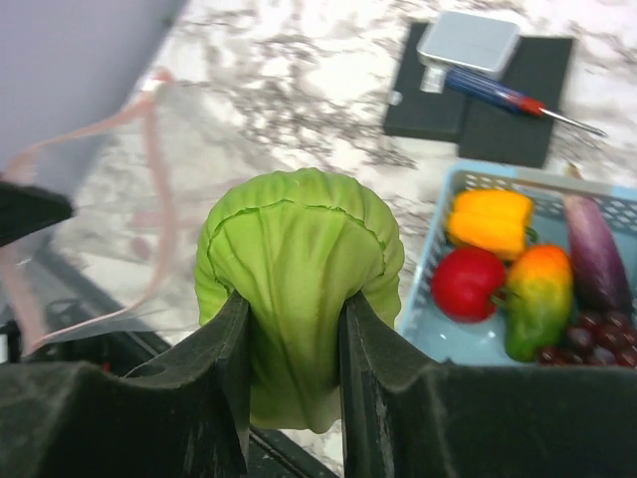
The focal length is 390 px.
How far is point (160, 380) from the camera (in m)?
0.06
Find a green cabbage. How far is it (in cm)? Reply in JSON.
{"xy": [300, 239], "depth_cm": 11.9}
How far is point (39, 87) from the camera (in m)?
0.64
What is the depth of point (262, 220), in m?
0.12
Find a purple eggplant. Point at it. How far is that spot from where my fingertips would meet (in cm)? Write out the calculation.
Where the fingertips would meet: at (306, 293), depth ≈ 14.9 cm
Purple eggplant: at (602, 289), depth ≈ 36.2 cm
Ahead = object depth - fingertip depth = 36.2 - 14.9 = 21.3 cm
Right of the fingertips ≈ 27.0 cm
Down from the fingertips ≈ 2.5 cm
Straight-line distance = sqrt(ahead^2 + right^2 + down^2) = sqrt(21.3^2 + 27.0^2 + 2.5^2) = 34.5 cm
